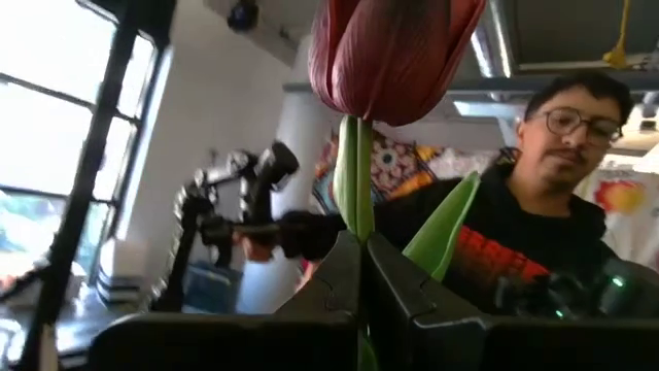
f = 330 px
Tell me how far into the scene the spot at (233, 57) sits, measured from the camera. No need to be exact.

9 ft

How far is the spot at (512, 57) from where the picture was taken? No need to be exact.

8 ft

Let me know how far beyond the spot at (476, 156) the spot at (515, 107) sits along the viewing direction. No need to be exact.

4 ft

